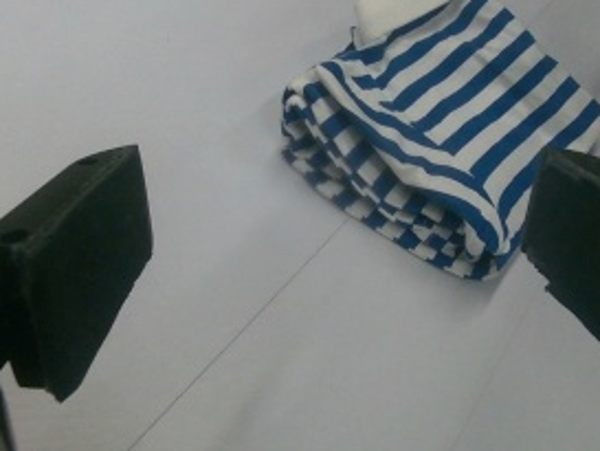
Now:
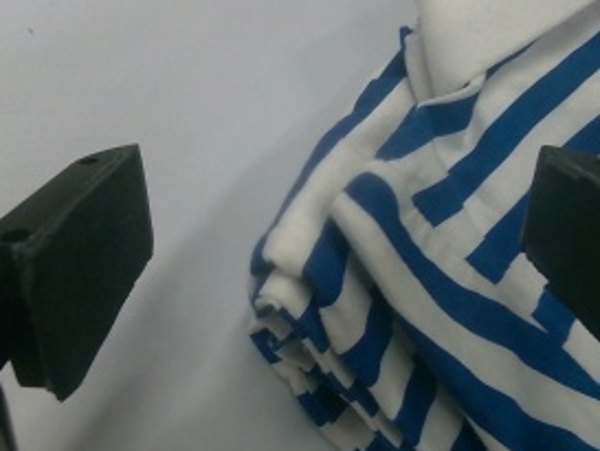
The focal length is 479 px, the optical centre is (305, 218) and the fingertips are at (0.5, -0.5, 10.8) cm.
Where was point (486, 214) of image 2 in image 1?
[389, 93]
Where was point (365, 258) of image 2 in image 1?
[331, 91]
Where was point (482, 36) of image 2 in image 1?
[384, 20]
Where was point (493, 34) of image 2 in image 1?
[389, 19]
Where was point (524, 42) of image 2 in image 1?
[405, 22]
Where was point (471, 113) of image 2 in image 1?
[383, 55]
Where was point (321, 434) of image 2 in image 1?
[316, 193]
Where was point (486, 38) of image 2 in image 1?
[386, 20]
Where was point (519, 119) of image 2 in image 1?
[408, 59]
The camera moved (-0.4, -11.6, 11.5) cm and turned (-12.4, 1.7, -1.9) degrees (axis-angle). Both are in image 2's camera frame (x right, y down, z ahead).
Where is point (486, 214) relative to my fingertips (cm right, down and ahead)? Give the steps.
In image 1: (389, 93)
Lens distortion: small
Without the rotation = (389, 93) rotated by (12.4, -1.7, 1.9) degrees = (387, -22)
Disparity in y = -22 - 214 = -236 px
Pixels from centre = -22 - 218 = -240 px
Depth = (focal length * move down - pixels from centre * move ahead) / disparity = (479 * (-11.6) - (-240) * 11.5) / (-236) = (-5556.4 - (-2760)) / (-236) = -2796.4 / (-236) = 11.8 cm
Right of the camera = (x - centre x) * depth / focal length = (486 - 305) * 11.8 / 479 = 4.5 cm
Down from the camera = (y - centre y) * depth / focal length = (214 - 218) * 11.8 / 479 = -0.1 cm
Offset = (right, down, depth) - fingertips = (4.5, -0.1, 11.8) - (0.5, -0.5, 10.8) = (4.0, 0.4, 1.0) cm
If I closed now, would that point be between the fingertips? maybe
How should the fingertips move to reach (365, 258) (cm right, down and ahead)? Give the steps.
In image 1: (331, 91)
Lens distortion: small
Without the rotation = (331, 91) rotated by (12.4, -1.7, 1.9) degrees = (325, -28)
Disparity in y = -28 - 258 = -286 px
Pixels from centre = -28 - 218 = -246 px
Depth = (focal length * move down - pixels from centre * move ahead) / disparity = (479 * (-11.6) - (-246) * 11.5) / (-286) = (-5556.4 - (-2829)) / (-286) = -2727.4 / (-286) = 9.5 cm
Right of the camera = (x - centre x) * depth / focal length = (365 - 305) * 9.5 / 479 = 1.2 cm
Down from the camera = (y - centre y) * depth / focal length = (258 - 218) * 9.5 / 479 = 0.8 cm
Offset = (right, down, depth) - fingertips = (1.2, 0.8, 9.5) - (0.5, -0.5, 10.8) = (0.7, 1.3, -1.3) cm
If I closed now, would that point be between the fingertips? yes
